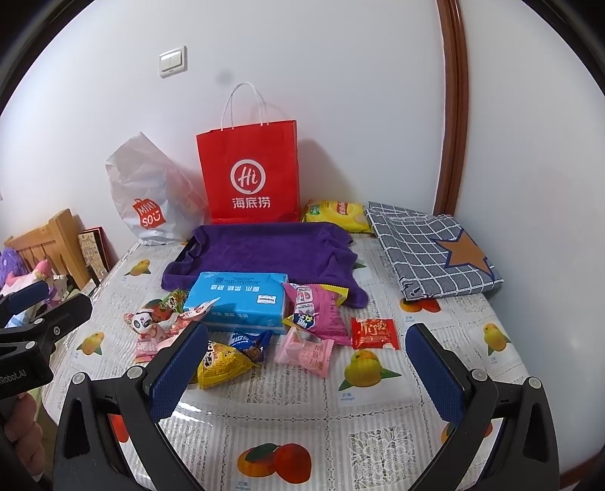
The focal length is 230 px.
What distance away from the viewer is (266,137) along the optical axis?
440mm

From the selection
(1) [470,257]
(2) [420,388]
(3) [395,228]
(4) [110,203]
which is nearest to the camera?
(2) [420,388]

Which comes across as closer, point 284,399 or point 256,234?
point 284,399

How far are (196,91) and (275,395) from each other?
703 mm

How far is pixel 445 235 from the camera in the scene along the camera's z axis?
1.717 feet

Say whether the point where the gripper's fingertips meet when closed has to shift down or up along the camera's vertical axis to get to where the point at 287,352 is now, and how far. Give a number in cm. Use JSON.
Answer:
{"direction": "down", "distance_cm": 8.5}

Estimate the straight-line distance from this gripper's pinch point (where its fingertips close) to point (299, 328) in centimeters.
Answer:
18.3

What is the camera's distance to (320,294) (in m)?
0.315

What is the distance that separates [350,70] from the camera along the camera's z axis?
44.8 cm

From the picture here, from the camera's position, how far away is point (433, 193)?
25.33 inches

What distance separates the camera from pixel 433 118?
51.2 cm

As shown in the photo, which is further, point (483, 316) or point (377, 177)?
point (377, 177)

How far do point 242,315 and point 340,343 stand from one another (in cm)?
14.2

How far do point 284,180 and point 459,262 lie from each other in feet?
1.408

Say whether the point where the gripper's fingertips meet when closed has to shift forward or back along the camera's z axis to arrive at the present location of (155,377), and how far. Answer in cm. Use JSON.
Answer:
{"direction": "back", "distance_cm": 7.0}

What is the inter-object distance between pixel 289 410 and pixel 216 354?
0.368 ft

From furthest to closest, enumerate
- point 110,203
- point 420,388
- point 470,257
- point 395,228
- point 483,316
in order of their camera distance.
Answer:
point 110,203 > point 395,228 > point 470,257 > point 483,316 > point 420,388

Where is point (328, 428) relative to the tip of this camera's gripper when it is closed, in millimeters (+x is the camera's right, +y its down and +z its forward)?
(24, 162, 87)

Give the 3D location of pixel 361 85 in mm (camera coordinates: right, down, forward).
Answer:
(140, -444, 473)

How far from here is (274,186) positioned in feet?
1.661

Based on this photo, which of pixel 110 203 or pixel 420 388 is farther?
pixel 110 203

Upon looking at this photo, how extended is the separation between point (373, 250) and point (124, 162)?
0.611 metres

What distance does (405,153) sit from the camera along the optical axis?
22.77 inches

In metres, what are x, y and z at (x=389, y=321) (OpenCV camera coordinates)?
(0.127, 0.100, 0.337)

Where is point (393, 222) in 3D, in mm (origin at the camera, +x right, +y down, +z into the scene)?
(224, -90, 573)

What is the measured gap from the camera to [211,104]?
48.3cm

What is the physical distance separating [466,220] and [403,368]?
0.505 metres
